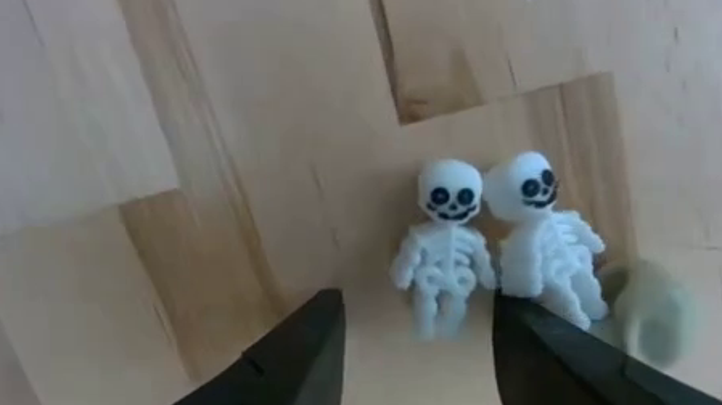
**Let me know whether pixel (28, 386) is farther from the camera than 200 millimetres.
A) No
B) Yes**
A) No

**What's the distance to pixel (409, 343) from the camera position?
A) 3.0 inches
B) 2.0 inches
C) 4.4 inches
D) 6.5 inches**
C) 4.4 inches

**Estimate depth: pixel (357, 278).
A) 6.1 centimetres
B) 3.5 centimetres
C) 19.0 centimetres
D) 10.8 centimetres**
D) 10.8 centimetres

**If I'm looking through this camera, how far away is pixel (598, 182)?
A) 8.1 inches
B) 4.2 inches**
B) 4.2 inches

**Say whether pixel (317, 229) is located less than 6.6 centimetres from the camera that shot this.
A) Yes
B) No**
B) No

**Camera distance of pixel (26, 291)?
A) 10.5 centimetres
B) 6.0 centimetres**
A) 10.5 centimetres

